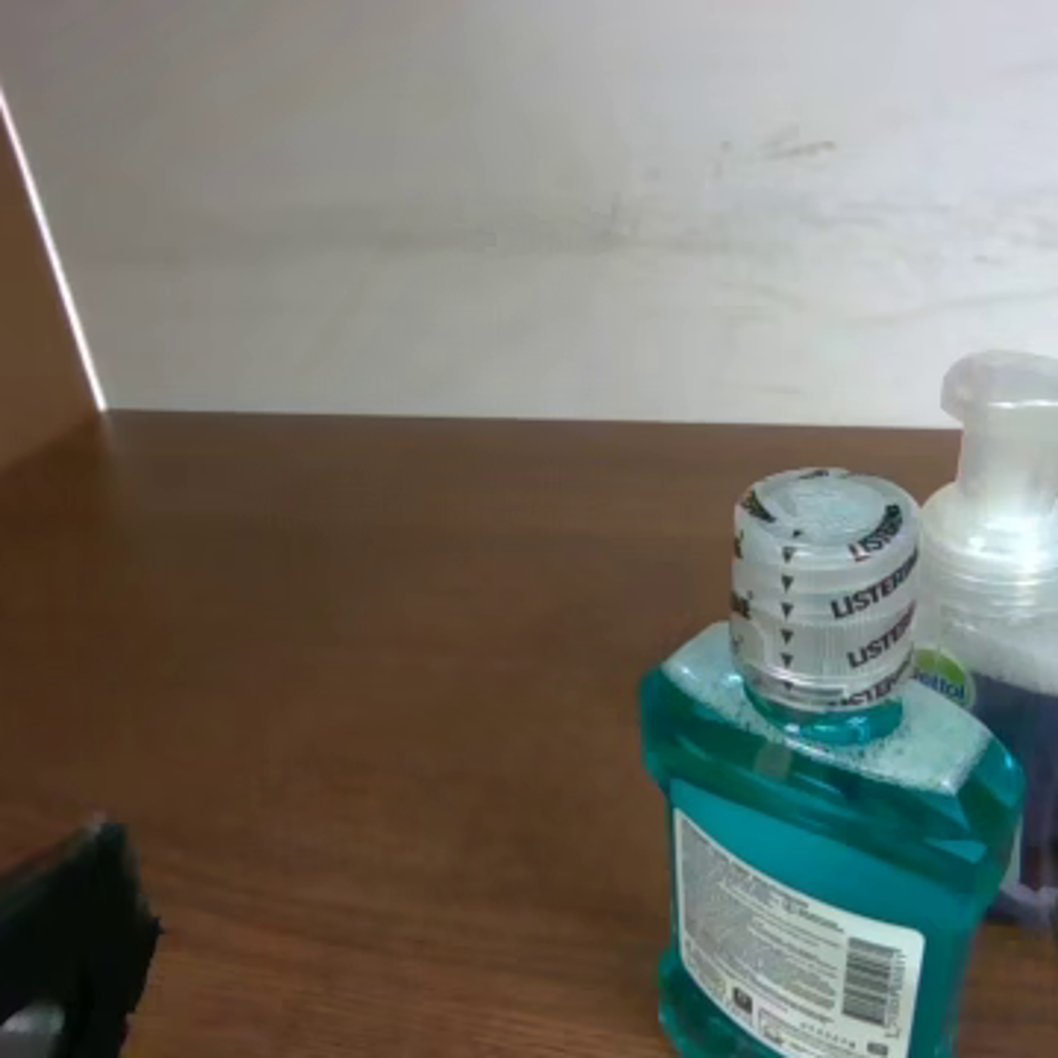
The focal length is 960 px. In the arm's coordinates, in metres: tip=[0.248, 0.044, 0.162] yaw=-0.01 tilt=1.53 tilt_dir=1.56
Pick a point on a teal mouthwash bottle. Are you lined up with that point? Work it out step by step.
Teal mouthwash bottle: at (830, 853)
Spot straight below the gripper: below the image
Gap right in the image ~ 0.036 m
Gap up in the image ~ 0.055 m
Image right, in the arm's axes = (cos(yaw), sin(yaw)) = (cos(-0.01), sin(-0.01)) = (1.000, -0.010)
Image up, in the arm's axes = (-sin(yaw), cos(yaw)) = (0.010, 1.000)
Move = gap right * image right + gap up * image up = 0.036 * (1.000, -0.010) + 0.055 * (0.010, 1.000) = (0.037, 0.055) m
Goal = tip + move = (0.248, 0.044) + (0.037, 0.055) = (0.285, 0.099) m
Distance to move = sqrt(0.037**2 + 0.055**2) = 0.066 m
Lined up (within 0.02 m)? 0.066 >= 0.02, so no
